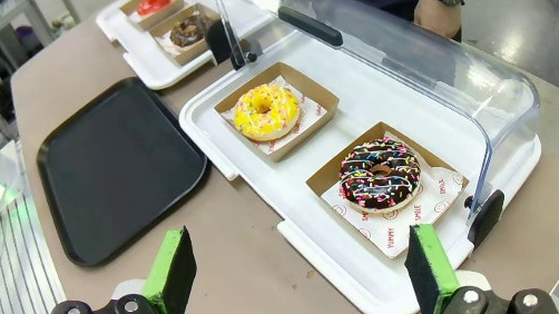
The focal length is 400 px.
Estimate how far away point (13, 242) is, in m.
0.666
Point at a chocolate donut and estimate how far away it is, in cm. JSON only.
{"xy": [381, 173], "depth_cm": 44.4}
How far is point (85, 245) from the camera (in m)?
0.481
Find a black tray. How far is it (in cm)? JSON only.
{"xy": [118, 164], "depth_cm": 57.9}
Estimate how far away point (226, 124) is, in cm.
58.5
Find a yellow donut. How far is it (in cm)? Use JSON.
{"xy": [266, 111], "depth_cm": 56.6}
